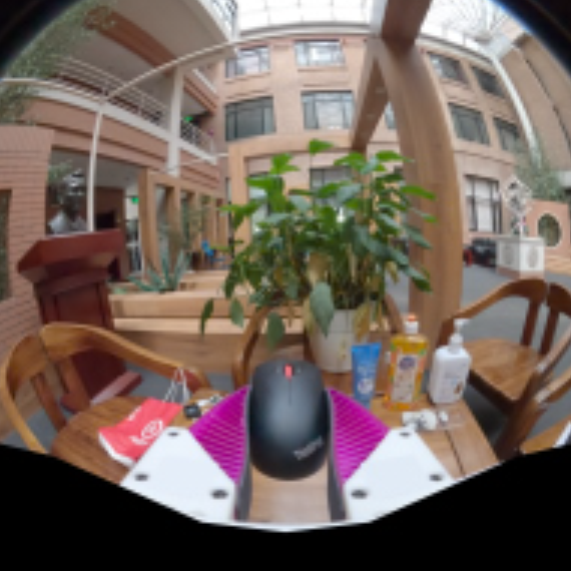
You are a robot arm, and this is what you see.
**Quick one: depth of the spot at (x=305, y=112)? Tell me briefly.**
It's roughly 6.26 m from the lens.

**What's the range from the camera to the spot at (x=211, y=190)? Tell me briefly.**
Close to 7.31 m.

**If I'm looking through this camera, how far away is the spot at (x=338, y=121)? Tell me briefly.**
Roughly 6.07 m.

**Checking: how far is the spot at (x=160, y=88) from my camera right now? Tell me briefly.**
Approximately 5.02 m.

